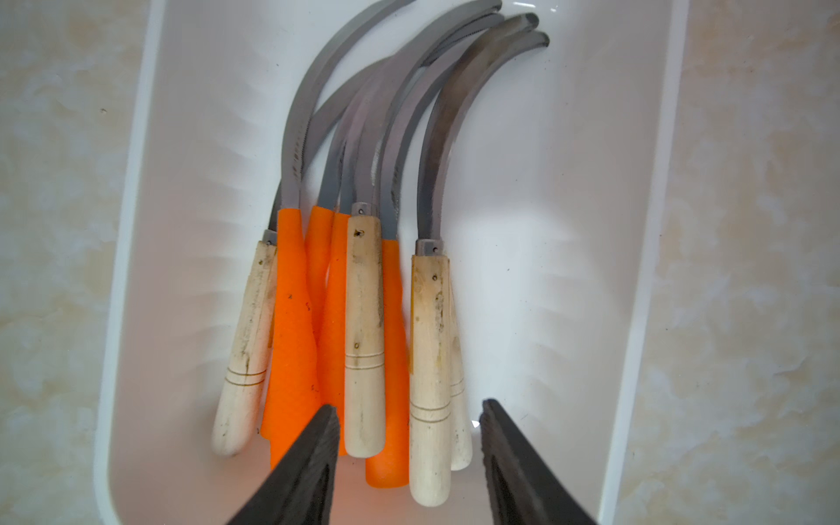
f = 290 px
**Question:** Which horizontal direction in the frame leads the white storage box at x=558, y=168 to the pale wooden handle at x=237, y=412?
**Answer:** left

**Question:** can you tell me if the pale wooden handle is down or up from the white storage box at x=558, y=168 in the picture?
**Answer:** down

